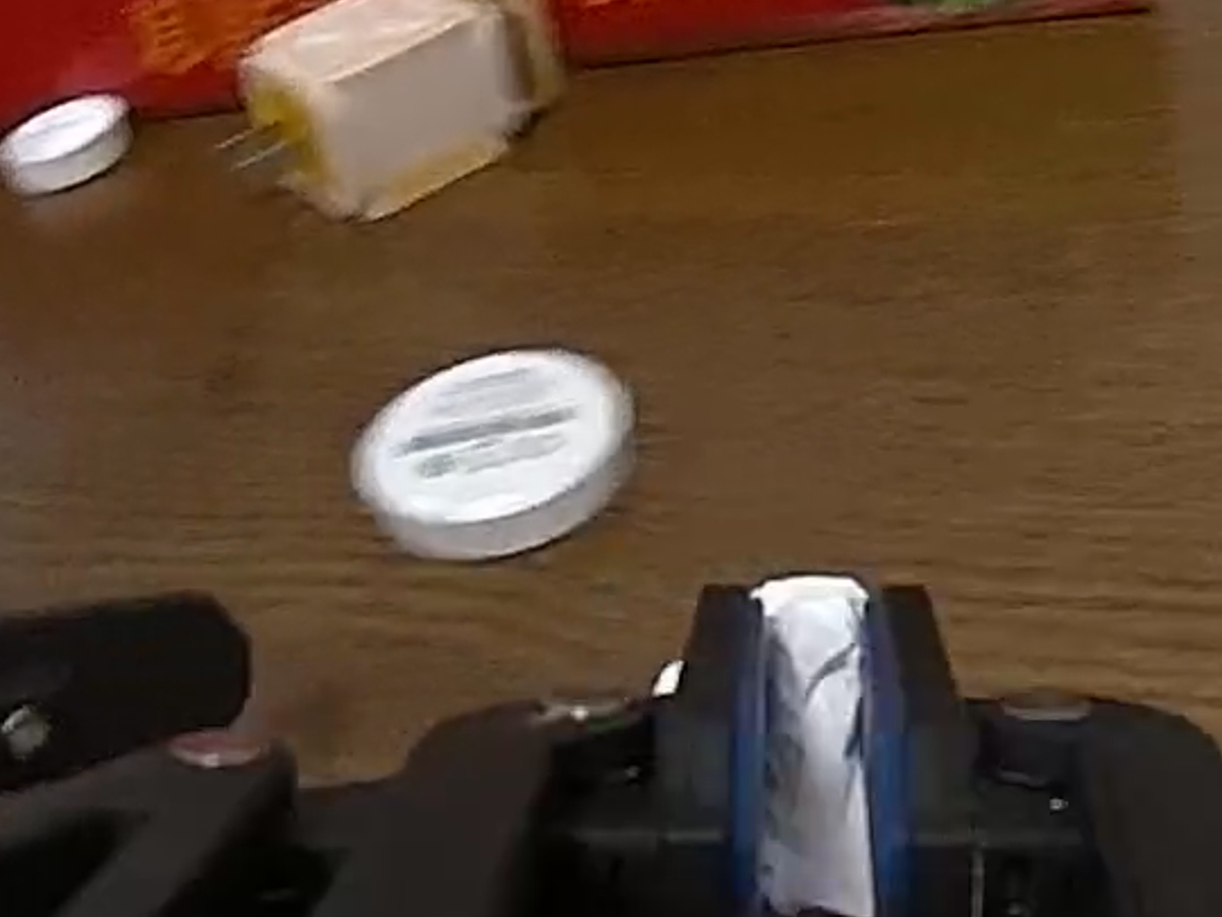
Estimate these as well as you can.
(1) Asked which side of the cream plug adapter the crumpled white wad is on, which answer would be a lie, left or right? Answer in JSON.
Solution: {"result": "left"}
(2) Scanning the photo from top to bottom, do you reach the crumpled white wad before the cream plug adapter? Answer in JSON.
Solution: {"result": "no"}
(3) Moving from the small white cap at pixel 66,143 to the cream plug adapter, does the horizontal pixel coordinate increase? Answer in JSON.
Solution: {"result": "yes"}
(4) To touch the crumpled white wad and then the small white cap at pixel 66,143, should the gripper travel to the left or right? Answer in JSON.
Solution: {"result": "left"}
